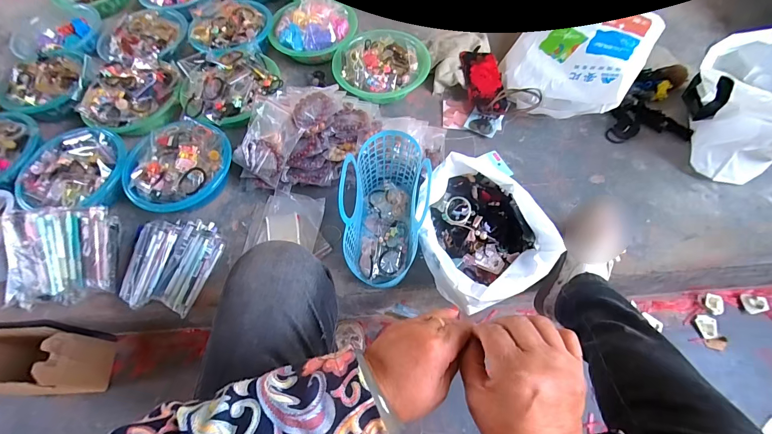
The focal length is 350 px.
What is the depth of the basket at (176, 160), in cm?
76.8
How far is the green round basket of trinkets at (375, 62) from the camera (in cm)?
90.1
